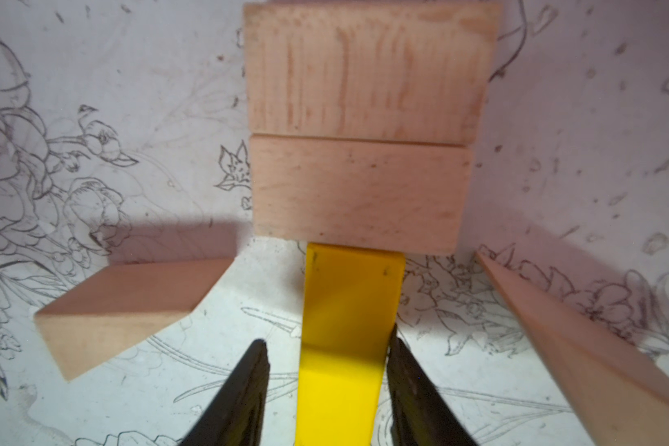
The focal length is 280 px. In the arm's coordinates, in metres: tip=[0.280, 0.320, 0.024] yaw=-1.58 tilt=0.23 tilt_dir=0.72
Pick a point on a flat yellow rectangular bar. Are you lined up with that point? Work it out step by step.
Flat yellow rectangular bar: at (347, 319)
Where the gripper would land: (328, 356)
Error right in the picture ≈ 0.006 m
Error up in the picture ≈ 0.016 m
Picture right, in the arm's axes = (cos(yaw), sin(yaw)) = (cos(-1.58), sin(-1.58)) = (-0.009, -1.000)
Picture up, in the arm's axes = (-sin(yaw), cos(yaw)) = (1.000, -0.009)
Move = error right × picture right + error up × picture up = 0.006 × (-0.009, -1.000) + 0.016 × (1.000, -0.009) = (0.016, -0.006) m
New position = tip + move = (0.280, 0.320) + (0.016, -0.006) = (0.296, 0.314) m
Distance to move = √(0.016² + (-0.006)²) = 0.017 m
Lined up (within 0.02 m)? 0.017 < 0.02, so yes
